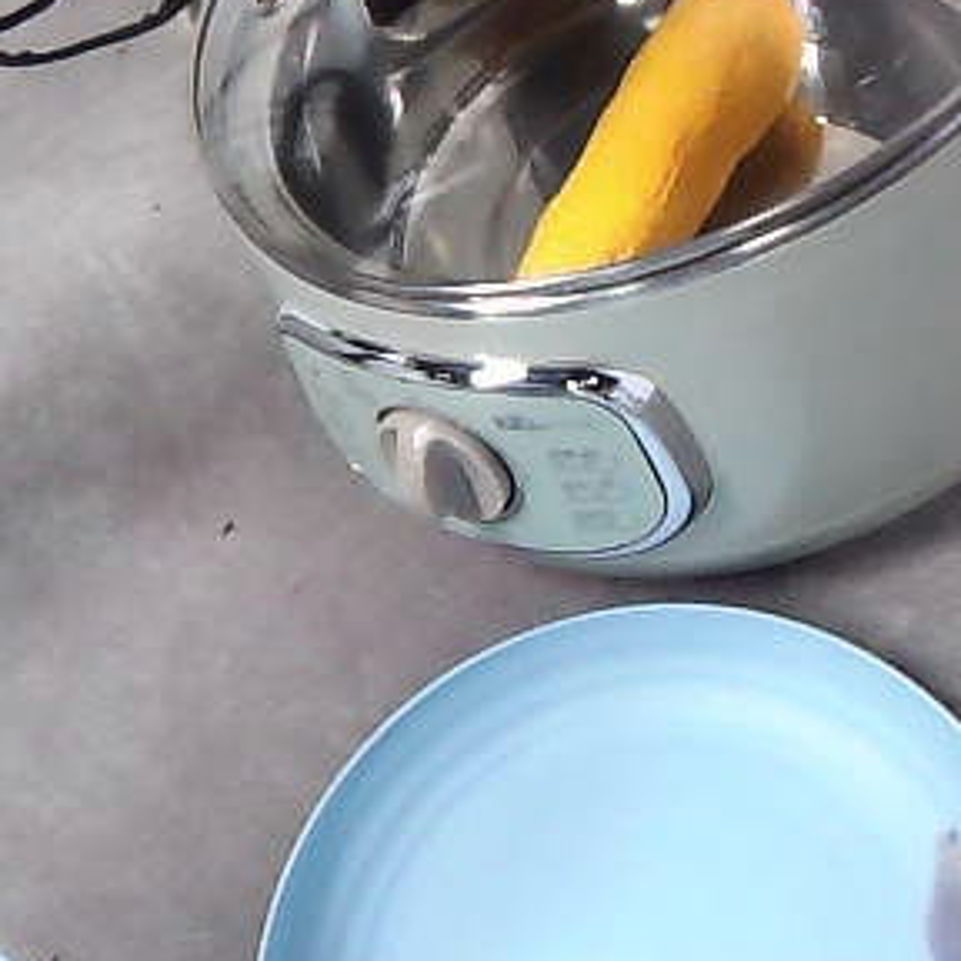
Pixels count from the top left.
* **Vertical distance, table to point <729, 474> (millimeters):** 72
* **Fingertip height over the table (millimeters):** 254
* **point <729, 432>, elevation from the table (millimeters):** 86
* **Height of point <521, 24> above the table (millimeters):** 63
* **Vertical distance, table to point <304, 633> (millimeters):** 0
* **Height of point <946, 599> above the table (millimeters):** 0
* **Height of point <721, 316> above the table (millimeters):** 122
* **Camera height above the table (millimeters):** 373
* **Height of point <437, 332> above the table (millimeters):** 131
